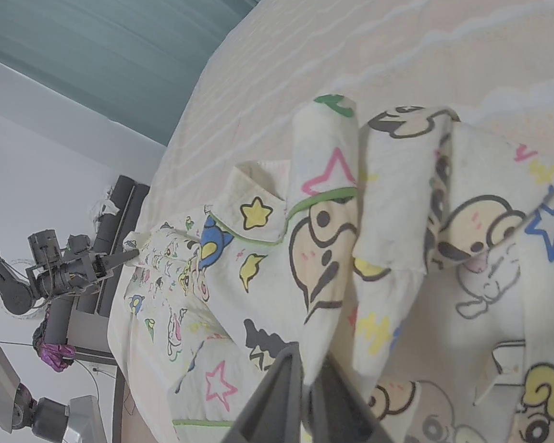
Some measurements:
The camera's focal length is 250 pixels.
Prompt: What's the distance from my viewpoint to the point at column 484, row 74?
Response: 0.10 m

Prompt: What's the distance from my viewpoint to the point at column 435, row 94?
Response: 0.12 m

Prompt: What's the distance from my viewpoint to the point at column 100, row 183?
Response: 1.95 m

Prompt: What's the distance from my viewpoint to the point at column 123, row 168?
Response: 2.02 m

